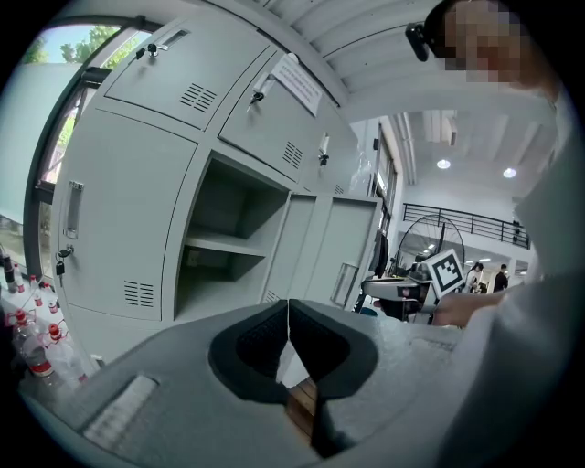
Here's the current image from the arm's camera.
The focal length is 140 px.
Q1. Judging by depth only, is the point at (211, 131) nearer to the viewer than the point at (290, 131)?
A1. Yes.

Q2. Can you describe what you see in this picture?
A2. A fisheye view past my gripper's dark jaws shows a grey metal cabinet with one compartment open, bottles with red caps at the left, and people in a bright, high-ceilinged room.

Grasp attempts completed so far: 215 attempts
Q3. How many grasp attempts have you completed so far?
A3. 215 attempts

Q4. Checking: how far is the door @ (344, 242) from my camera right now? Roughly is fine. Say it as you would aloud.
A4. Thirty-one centimetres.

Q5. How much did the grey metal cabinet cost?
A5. I can't tell what the cabinet cost from a photo.

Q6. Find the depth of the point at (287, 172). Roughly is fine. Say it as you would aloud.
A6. Thirty-nine centimetres.

